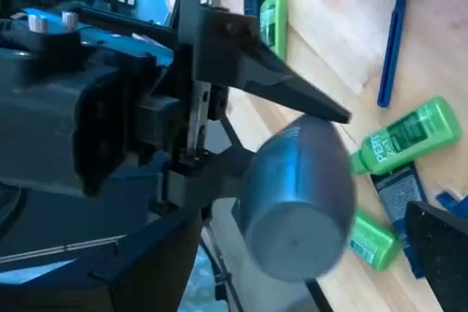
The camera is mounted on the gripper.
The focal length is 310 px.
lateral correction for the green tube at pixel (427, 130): right
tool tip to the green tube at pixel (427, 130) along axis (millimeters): 132
